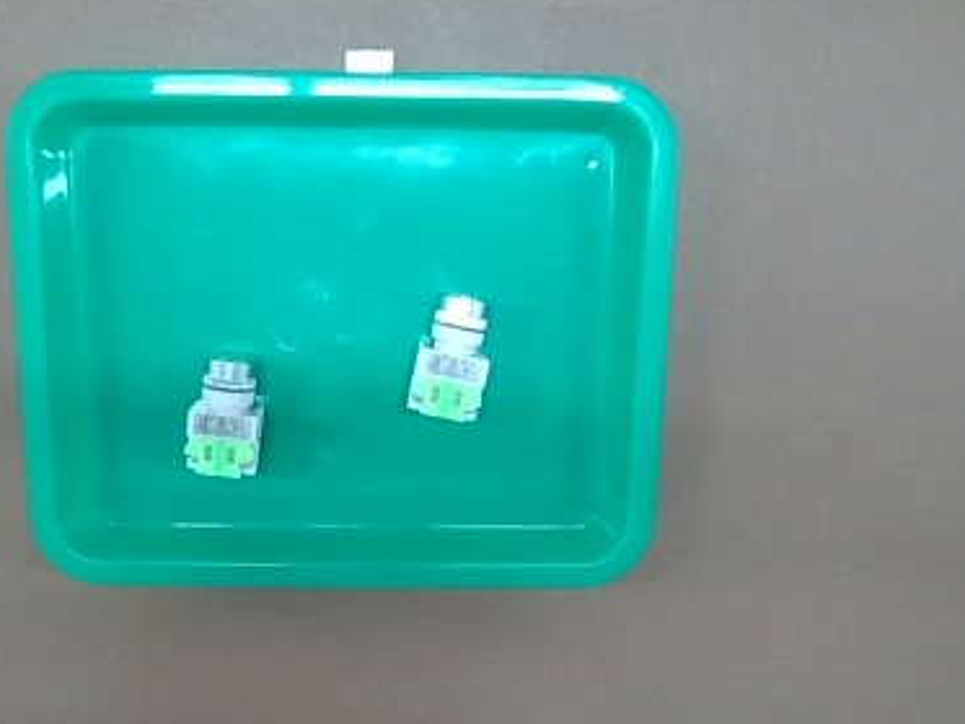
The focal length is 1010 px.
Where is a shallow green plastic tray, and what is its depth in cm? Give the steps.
Location: (288, 221)
Edge pixels: (19, 329), (666, 329)
Span in pixels = 666 - 19 = 647 px
Actual span ~ 33.0 cm
Depth = focal length * actual span / span in pixels = 1010 * 33.0 / 647 = 51.5 cm
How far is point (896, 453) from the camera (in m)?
0.558
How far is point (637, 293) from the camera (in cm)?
51.3
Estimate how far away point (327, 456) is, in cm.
55.5
